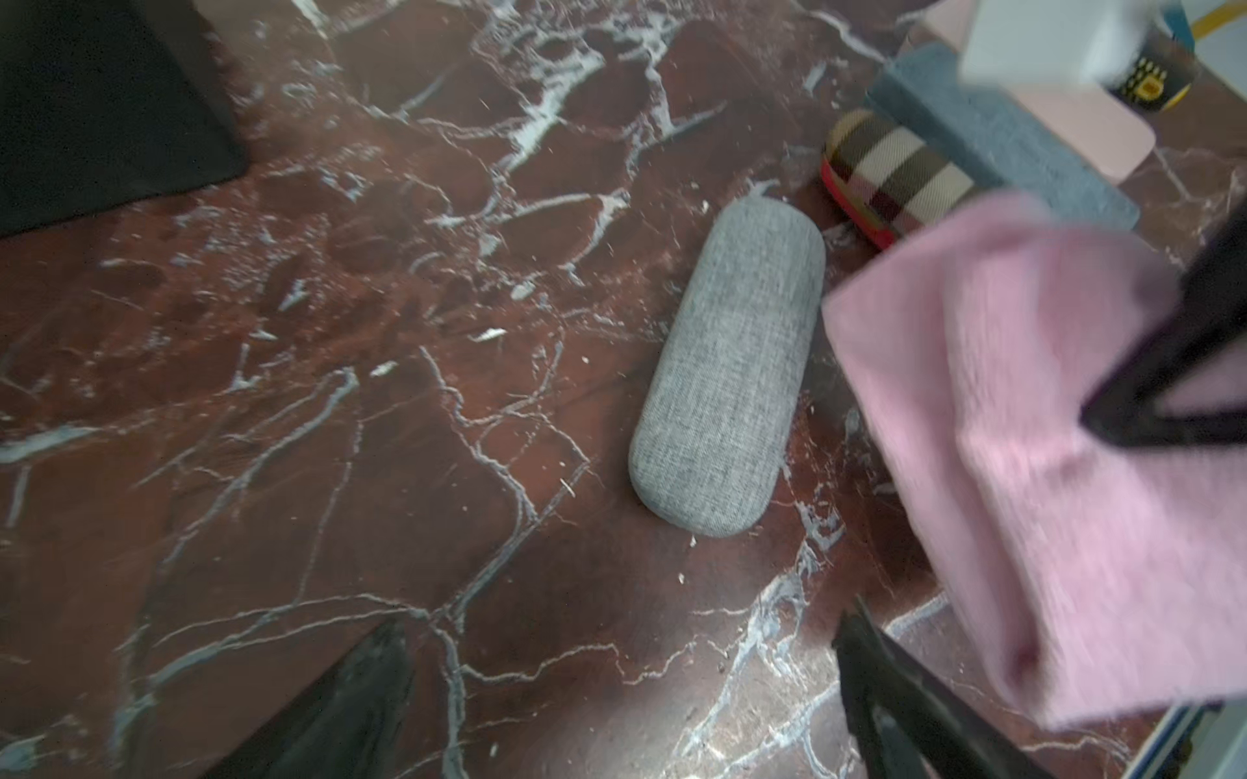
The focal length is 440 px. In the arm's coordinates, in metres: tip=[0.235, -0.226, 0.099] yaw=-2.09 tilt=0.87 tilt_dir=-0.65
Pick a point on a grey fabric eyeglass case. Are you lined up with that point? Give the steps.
Grey fabric eyeglass case: pixel (721, 404)
Where the gripper would land if lowered vertically: (589, 608)
Offset right in the image: about 0.049 m
Offset up in the image: about 0.073 m
Image right, in the arm's axes = (cos(yaw), sin(yaw)) = (cos(-2.09), sin(-2.09)) = (-0.496, -0.868)
Image up, in the arm's axes = (-sin(yaw), cos(yaw)) = (0.868, -0.496)
Move = offset right * image right + offset up * image up = 0.049 * (-0.496, -0.868) + 0.073 * (0.868, -0.496) = (0.039, -0.079) m
New position = tip + move = (0.235, -0.226) + (0.039, -0.079) = (0.274, -0.305) m
Length of the move = sqrt(0.039^2 + (-0.079)^2) = 0.088 m
Lined up (within 0.02 m)? 0.088 >= 0.02, so no
